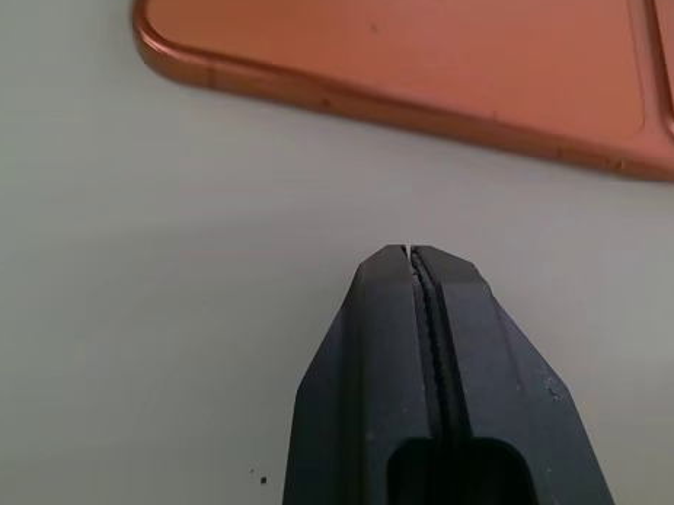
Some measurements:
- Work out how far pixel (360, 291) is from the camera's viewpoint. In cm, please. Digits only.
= 7.5
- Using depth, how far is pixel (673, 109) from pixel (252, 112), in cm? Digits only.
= 9.9
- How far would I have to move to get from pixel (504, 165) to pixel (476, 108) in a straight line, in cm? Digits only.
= 1.4
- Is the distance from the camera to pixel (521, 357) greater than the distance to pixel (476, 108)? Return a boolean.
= false
